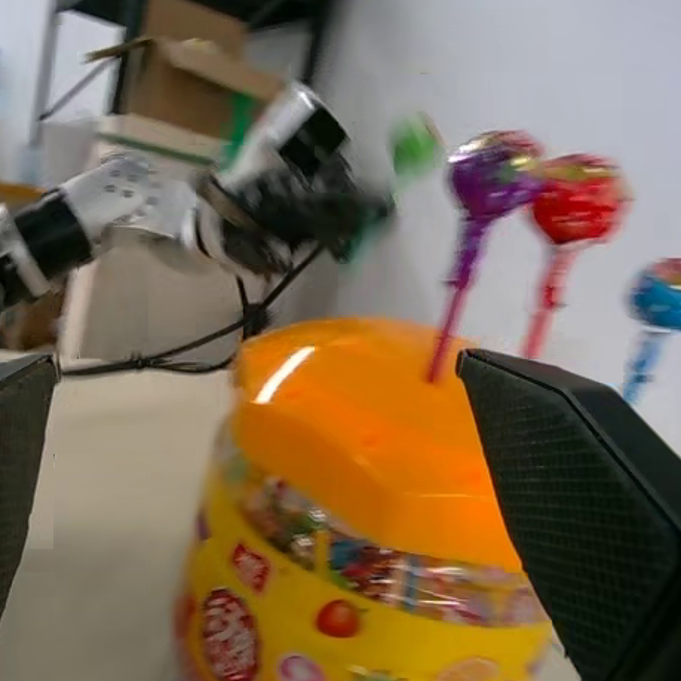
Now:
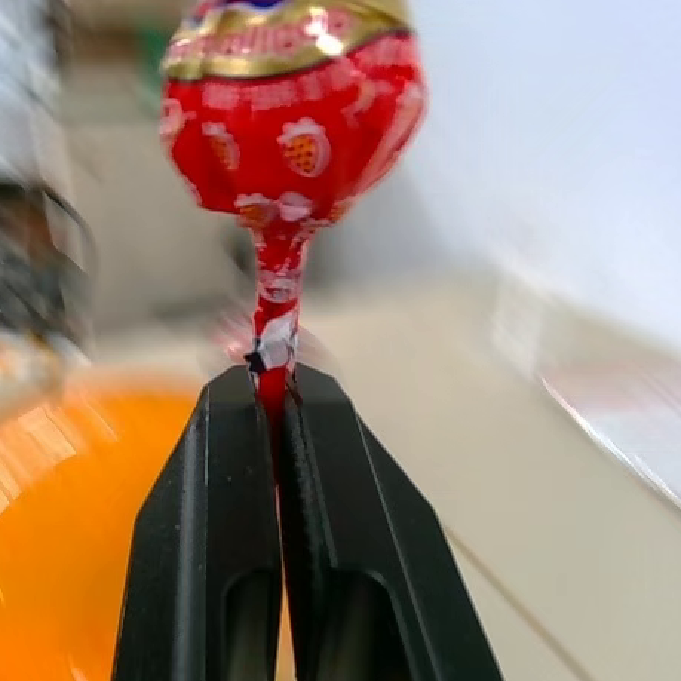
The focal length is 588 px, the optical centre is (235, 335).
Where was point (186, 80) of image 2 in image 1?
moved
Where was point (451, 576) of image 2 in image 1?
on the gripper
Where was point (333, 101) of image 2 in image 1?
moved
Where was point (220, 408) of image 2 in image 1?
on the gripper
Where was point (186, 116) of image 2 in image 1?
moved
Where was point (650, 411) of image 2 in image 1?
hidden
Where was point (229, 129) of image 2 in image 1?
moved
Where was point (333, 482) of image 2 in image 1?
on the gripper
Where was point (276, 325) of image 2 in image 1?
moved
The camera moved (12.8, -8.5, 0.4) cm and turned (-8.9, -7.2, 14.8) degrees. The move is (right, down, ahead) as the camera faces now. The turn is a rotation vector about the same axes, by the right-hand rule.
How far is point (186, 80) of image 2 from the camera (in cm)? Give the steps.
Same point in image 1: it moved, so can't triangulate
Depth by eye: about 8.7 cm
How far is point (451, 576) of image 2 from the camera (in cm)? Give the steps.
Same point in image 1: it moves with the camera, so can't triangulate
Depth by eye: about 6.0 cm
